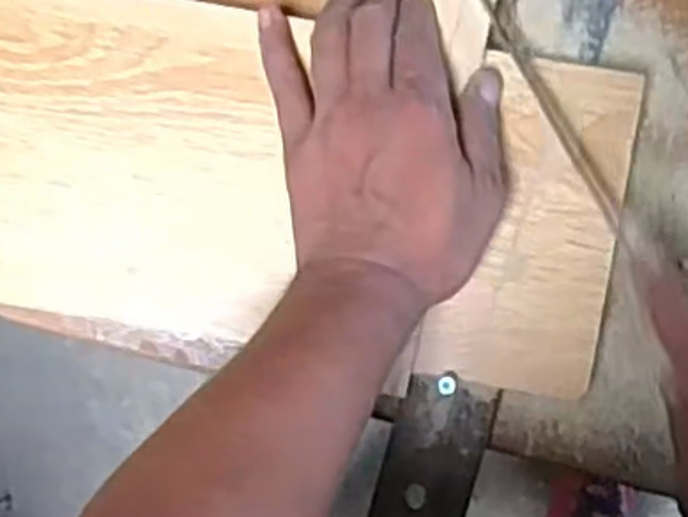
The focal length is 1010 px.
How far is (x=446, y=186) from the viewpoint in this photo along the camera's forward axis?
43.9cm

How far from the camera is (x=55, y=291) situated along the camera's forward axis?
504mm

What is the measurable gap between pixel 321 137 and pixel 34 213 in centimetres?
14.9

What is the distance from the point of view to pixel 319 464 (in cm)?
35.9

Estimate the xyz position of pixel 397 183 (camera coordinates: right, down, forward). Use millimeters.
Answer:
(23, -30, 438)

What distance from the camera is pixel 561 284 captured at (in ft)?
1.580

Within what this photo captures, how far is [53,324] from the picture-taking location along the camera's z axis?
0.512 meters

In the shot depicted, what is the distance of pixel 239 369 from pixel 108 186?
166 mm

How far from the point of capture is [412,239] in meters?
0.436

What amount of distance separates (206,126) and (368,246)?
11.5 cm

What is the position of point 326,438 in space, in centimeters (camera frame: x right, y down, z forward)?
(-0.6, 6.7, 36.6)

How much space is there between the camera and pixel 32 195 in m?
0.504

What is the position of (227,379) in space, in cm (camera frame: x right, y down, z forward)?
(-4.3, 4.6, 37.1)

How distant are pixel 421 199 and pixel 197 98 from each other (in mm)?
133

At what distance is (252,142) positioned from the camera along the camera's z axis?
1.633 ft

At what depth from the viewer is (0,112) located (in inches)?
19.98
